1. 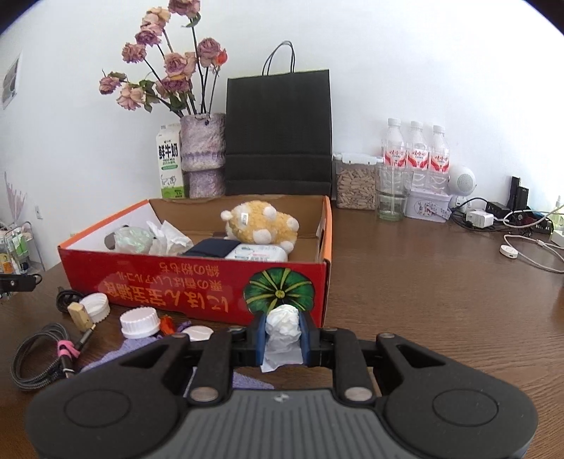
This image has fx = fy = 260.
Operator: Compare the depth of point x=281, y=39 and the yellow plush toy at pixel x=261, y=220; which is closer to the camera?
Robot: the yellow plush toy at pixel x=261, y=220
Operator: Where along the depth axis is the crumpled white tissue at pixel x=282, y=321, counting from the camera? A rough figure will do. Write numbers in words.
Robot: twelve centimetres
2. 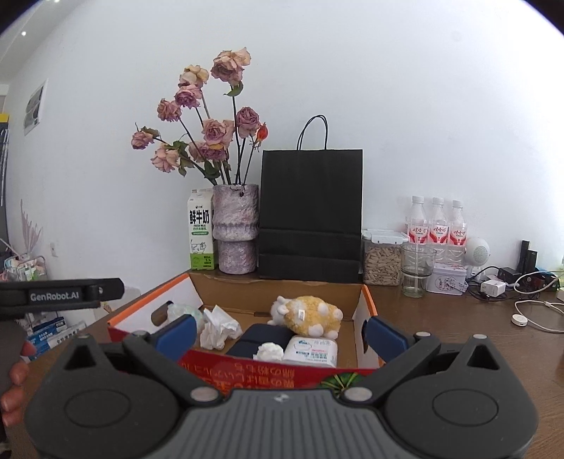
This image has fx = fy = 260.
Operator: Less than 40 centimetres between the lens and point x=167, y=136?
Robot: nope
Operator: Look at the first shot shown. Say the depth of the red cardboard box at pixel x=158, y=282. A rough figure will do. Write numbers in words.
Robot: twenty-three centimetres
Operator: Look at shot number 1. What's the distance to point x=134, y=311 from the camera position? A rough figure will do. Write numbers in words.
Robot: twenty-three centimetres
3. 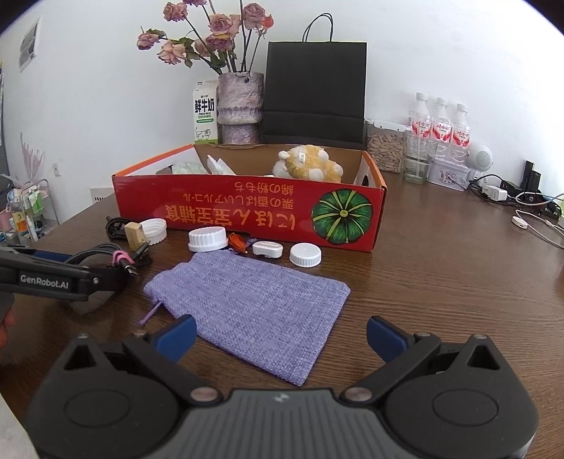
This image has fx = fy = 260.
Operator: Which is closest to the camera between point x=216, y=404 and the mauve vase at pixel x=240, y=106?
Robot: point x=216, y=404
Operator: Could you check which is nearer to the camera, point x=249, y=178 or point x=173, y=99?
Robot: point x=249, y=178
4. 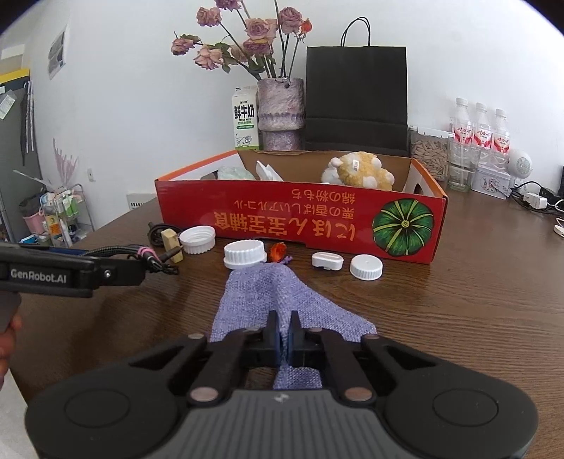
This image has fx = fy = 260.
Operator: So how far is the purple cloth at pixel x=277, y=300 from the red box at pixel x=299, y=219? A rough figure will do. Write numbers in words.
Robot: eleven centimetres
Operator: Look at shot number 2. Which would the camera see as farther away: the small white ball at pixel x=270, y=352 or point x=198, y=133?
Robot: point x=198, y=133
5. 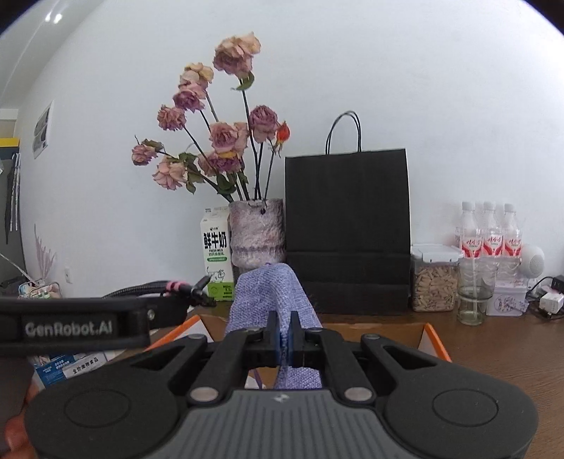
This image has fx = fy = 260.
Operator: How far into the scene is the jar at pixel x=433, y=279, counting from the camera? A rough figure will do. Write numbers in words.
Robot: forty-six centimetres
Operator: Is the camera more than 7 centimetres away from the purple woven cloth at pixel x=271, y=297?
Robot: yep
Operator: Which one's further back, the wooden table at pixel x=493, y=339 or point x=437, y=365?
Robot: the wooden table at pixel x=493, y=339
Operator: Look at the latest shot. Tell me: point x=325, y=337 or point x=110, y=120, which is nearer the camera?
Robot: point x=325, y=337
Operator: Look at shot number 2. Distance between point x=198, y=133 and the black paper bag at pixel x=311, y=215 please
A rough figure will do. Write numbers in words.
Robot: forty-six centimetres
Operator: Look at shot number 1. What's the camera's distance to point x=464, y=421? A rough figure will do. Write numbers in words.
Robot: four centimetres
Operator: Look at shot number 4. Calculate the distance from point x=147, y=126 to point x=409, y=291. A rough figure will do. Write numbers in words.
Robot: one hundred fifteen centimetres
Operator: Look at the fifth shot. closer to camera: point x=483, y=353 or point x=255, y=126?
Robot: point x=483, y=353
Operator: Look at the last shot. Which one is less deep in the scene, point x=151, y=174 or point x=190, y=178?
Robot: point x=190, y=178
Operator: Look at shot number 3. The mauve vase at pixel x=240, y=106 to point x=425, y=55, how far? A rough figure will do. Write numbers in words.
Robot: fifty-four centimetres
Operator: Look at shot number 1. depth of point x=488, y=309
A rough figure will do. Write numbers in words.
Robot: twenty-three centimetres
